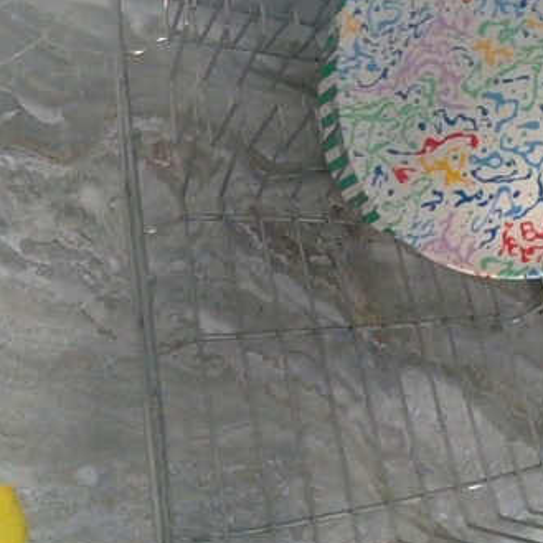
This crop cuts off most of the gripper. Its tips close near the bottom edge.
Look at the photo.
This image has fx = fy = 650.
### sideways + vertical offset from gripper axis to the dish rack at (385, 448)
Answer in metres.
Move the gripper 0.028 metres right and 0.214 metres down.

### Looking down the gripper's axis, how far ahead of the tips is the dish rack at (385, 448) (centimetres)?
26.8 centimetres forward.

